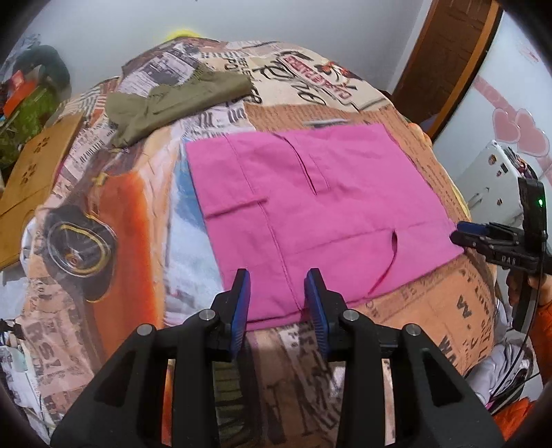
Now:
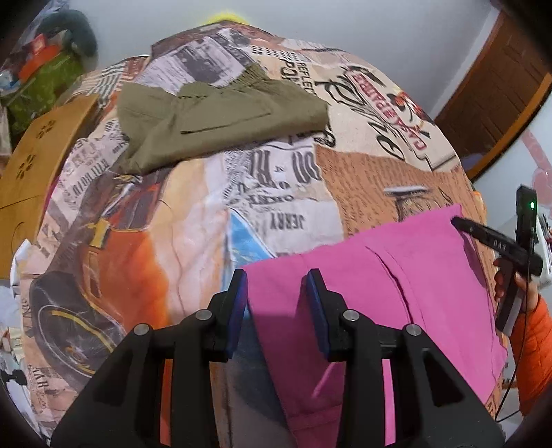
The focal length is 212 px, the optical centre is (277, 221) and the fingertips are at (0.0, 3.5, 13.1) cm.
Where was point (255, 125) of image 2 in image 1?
[200, 98]
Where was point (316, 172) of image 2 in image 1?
[245, 117]
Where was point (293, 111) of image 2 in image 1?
[226, 85]
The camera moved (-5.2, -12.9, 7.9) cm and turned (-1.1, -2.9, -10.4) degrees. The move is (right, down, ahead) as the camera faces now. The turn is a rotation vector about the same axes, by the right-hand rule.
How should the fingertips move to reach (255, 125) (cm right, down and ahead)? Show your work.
In image 1: (200, 98)
Lens distortion: too large to triangulate
Depth ~ 23.6 cm
Right of the camera ~ -2.6 cm
Down from the camera ~ -11.6 cm
From the fingertips = (right, down, depth) - fingertips = (-2.6, -11.6, 23.6) - (0.0, 3.5, 13.1) = (-2.6, -15.1, 10.5) cm
Between the fingers? no
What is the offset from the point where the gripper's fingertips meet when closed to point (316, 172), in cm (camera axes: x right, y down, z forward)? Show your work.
In image 1: (245, 117)
Lens distortion: too large to triangulate
Depth ~ 23.9 cm
Right of the camera ~ 4.6 cm
Down from the camera ~ -5.7 cm
From the fingertips = (right, down, depth) - fingertips = (4.6, -5.7, 23.9) - (0.0, 3.5, 13.1) = (4.6, -9.2, 10.8) cm
Between the fingers? no
